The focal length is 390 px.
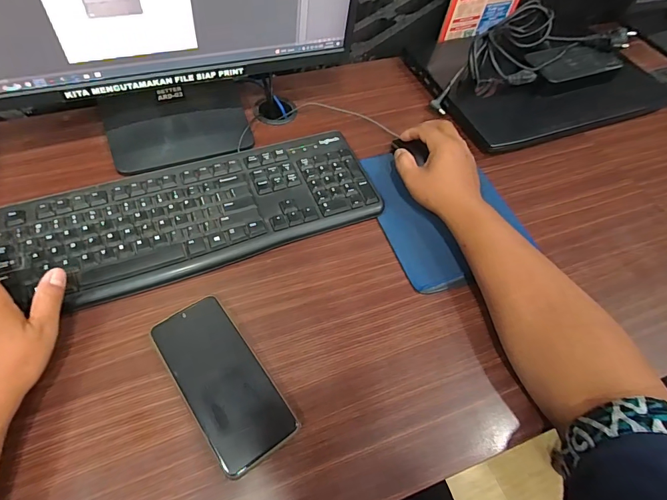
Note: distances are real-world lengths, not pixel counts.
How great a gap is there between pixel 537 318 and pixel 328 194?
261 mm

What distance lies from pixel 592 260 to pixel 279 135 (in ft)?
1.478

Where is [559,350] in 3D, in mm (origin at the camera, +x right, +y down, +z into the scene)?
(201, 91, 362)

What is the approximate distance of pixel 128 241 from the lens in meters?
0.413

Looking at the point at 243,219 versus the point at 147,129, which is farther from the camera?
the point at 147,129

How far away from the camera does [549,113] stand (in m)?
0.677

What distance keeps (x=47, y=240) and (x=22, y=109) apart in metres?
0.270

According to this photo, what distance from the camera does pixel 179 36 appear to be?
1.450ft

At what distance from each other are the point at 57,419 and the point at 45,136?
38.9 centimetres

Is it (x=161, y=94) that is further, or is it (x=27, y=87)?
(x=161, y=94)

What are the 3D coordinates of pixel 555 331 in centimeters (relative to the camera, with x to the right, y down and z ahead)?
(20.0, 7.4, 36.5)

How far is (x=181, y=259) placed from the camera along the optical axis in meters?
0.413

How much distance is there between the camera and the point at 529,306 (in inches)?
15.19

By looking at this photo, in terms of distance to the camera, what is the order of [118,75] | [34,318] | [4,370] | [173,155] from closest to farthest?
[4,370], [34,318], [118,75], [173,155]

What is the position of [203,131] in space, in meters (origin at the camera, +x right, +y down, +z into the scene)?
(-0.180, -0.163, 0.526)

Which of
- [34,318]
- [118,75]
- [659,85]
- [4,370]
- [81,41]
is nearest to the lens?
[4,370]

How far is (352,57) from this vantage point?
27.35 inches

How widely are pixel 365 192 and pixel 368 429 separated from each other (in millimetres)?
276

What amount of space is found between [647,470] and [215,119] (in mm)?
574

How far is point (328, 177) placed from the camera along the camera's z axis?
0.501 meters

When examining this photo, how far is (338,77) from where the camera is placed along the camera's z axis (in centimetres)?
68.3

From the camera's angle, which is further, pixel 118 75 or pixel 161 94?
pixel 161 94

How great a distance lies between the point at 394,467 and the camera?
34.9cm
